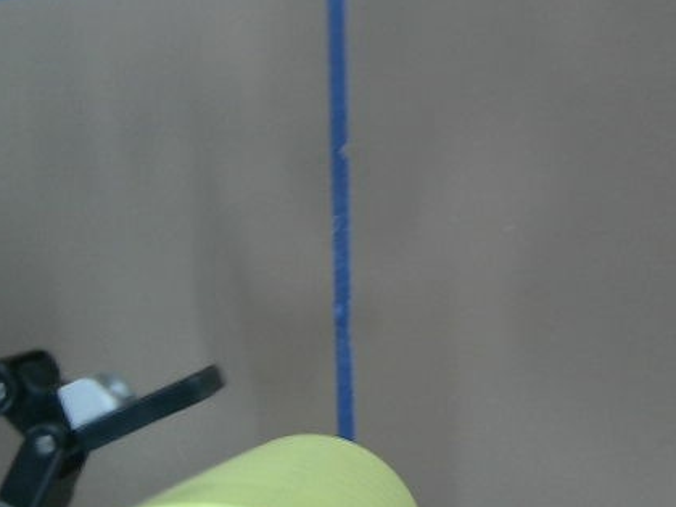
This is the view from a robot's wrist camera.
distance camera the surface at <222, 255>
No need to be exact. Write numbers in words. forty-two centimetres
How far away does the surface at <432, 462> sit from the point where this was shot? No need to be exact. Write numbers in words. thirty-eight centimetres
If I'm looking through this camera, how far away is the surface at <150, 0>? No need to be exact. Write numbers in words. forty-one centimetres
The surface at <379, 393> or the surface at <668, 150>, which one's closer? the surface at <668, 150>
How far into the scene is the surface at <615, 232>, counting from the camera? No need to be exact. Write numbers in words. thirty-two centimetres
Camera-to-surface at <599, 237> range? No need to be exact. Write numbers in words. thirty-two centimetres
